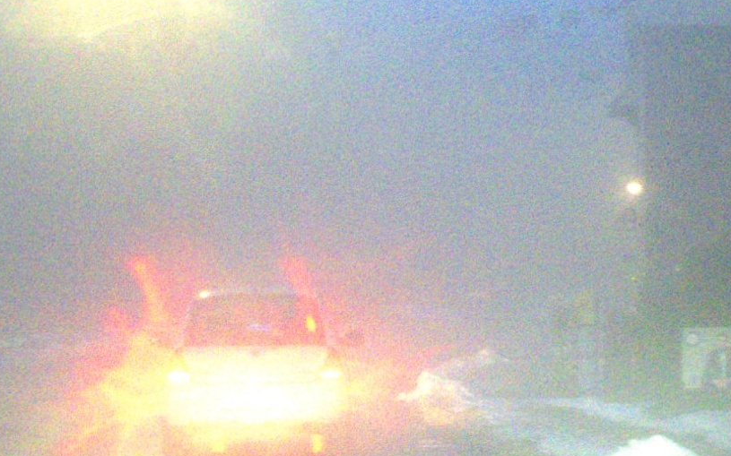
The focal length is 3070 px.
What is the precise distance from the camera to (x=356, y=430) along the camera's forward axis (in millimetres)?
24854

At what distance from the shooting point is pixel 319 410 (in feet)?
81.5

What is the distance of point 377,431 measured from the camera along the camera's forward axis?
2484cm

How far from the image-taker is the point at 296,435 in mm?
24771

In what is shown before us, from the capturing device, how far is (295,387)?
81.5 ft
